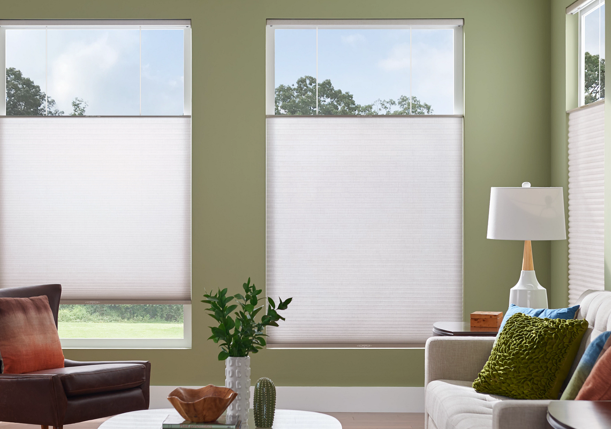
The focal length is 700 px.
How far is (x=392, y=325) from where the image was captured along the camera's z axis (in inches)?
203

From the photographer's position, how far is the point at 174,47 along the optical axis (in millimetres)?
5308

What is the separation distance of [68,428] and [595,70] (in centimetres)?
418

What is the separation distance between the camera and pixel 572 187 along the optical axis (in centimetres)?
479

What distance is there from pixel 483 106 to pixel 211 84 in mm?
2016

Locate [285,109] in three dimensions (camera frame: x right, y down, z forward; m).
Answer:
(-0.15, -0.79, 5.28)

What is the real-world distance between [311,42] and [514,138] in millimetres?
1677

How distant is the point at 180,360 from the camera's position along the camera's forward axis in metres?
5.19

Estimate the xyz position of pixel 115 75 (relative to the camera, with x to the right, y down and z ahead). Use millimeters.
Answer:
(-1424, -1045, 5306)

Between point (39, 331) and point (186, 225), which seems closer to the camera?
point (39, 331)

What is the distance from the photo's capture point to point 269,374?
202 inches

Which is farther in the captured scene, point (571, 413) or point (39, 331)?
point (39, 331)

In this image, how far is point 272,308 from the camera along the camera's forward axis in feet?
10.3

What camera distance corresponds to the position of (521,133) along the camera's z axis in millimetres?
5188

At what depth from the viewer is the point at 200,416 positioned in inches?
111

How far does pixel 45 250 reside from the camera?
5.23m

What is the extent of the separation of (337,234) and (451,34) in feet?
5.71

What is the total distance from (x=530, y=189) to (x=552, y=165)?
1155mm

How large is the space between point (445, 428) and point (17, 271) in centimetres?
350

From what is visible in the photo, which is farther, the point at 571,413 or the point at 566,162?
the point at 566,162

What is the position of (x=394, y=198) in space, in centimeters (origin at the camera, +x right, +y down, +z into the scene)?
(65, -12, 517)

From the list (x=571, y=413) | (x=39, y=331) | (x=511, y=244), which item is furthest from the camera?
(x=511, y=244)

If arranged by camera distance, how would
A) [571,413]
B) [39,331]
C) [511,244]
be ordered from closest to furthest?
[571,413], [39,331], [511,244]
